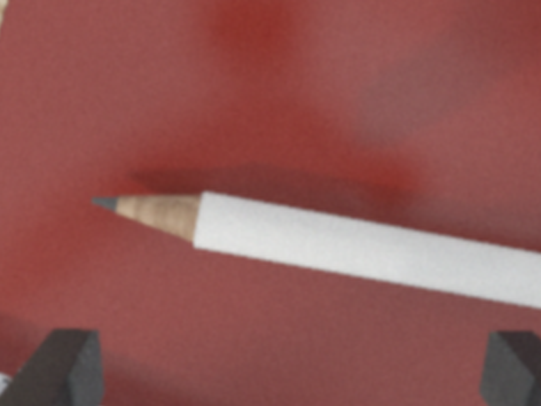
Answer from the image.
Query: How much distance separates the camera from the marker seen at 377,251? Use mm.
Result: roughly 145 mm
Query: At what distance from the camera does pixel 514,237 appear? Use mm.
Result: roughly 159 mm
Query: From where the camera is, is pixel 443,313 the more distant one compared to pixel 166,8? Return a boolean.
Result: true
